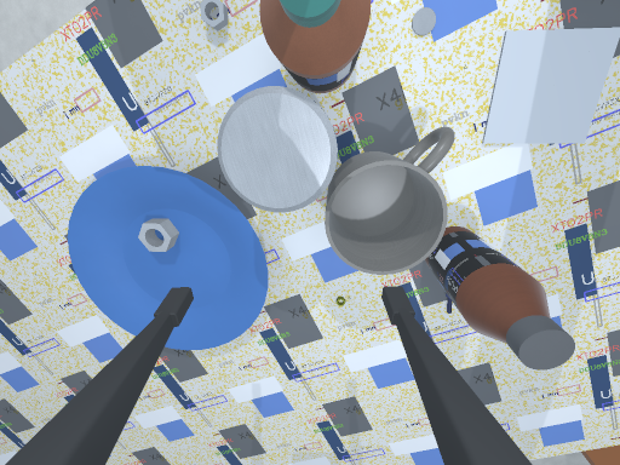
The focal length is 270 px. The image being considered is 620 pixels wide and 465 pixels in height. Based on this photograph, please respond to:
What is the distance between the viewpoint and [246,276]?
12.19 inches

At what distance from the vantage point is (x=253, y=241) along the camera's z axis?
283 mm

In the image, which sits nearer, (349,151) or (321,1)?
(321,1)

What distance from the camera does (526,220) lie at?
10.77 inches

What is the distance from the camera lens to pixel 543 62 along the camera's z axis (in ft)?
0.738

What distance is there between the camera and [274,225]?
298mm

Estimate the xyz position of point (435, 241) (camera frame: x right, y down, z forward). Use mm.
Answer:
(94, 7, 205)

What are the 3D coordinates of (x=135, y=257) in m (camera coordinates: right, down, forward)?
(-0.205, 0.029, 0.322)

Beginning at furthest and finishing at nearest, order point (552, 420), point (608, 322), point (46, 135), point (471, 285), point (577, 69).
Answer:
point (552, 420), point (608, 322), point (46, 135), point (577, 69), point (471, 285)

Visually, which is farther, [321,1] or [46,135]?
[46,135]

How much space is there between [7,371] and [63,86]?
1.451 ft

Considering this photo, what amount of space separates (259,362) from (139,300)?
17.1cm

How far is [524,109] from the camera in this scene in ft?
0.780

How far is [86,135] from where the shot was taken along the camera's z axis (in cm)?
27.9

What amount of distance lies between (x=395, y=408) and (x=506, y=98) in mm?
389

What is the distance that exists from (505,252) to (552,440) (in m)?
0.305

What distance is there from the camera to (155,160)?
283 mm
